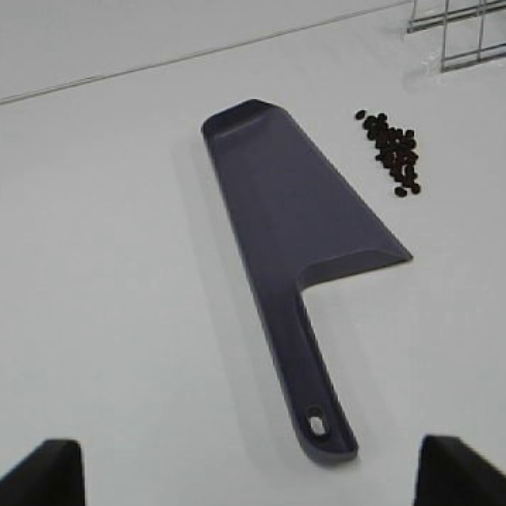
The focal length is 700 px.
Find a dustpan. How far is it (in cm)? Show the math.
Pixel: (296, 236)
Endpoints: (253, 295), (404, 248)
Apparent size = √((404 − 253)² + (295 − 248)²) = 158 px
Actual size ≈ 11.6 cm
Depth = focal length × actual size / apparent size = 700 × 11.6 / 158 = 51.4 cm
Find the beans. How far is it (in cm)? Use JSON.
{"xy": [396, 147], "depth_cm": 58.8}
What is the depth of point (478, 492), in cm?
9.6
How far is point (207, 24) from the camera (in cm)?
76.3
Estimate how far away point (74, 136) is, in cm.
64.6
